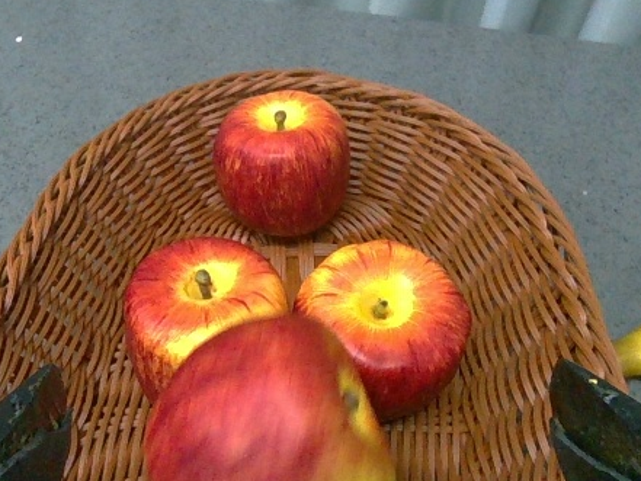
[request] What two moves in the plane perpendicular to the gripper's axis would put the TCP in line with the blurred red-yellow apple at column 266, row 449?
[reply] Left 0.3 centimeters; down 3.9 centimeters.
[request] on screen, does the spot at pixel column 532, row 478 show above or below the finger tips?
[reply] Below.
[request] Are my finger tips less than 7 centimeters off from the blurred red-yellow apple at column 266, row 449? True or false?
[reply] True.
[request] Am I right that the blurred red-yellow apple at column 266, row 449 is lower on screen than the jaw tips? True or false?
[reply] True.
